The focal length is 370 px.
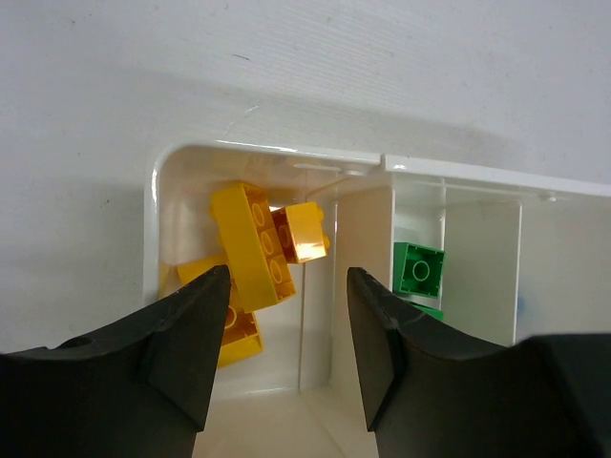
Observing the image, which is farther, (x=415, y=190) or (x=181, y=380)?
(x=415, y=190)

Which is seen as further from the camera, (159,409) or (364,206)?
(364,206)

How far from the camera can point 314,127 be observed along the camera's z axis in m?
0.240

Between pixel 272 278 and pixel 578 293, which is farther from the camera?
pixel 578 293

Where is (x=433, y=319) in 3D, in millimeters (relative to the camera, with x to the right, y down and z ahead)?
(31, 21, 91)

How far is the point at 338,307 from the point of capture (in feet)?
0.772

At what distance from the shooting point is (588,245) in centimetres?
25.2

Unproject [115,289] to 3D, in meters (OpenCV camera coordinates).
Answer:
(-0.103, 0.030, 0.200)

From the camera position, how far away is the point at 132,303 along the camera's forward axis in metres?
0.203

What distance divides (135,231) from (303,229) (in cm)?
9.2

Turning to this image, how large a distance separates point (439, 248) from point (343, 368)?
114 mm

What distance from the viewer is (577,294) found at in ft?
0.850

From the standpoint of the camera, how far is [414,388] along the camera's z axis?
0.062m

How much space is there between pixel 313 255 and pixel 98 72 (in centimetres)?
15.0

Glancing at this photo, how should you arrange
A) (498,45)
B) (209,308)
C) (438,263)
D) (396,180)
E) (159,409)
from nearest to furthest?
(159,409) < (209,308) < (396,180) < (438,263) < (498,45)

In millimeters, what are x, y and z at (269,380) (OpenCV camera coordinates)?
(-23, 90, 230)

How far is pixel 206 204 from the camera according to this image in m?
0.214

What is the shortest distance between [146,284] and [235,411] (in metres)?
0.122

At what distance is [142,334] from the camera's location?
0.265 ft

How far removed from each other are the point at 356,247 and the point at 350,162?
0.074 meters

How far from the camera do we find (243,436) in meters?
0.186

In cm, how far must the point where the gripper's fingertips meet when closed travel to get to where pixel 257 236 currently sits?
4.7

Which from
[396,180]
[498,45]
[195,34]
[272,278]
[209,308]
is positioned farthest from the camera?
[498,45]

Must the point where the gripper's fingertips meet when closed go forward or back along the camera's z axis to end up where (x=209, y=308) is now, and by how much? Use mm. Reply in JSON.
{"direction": "back", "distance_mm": 31}

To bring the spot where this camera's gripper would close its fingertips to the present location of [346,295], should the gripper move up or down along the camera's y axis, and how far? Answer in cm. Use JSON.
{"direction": "down", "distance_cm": 2.1}

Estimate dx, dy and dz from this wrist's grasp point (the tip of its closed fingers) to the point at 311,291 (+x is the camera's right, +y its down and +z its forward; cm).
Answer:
(0.9, 2.0, 8.8)

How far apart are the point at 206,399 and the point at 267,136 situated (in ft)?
0.522
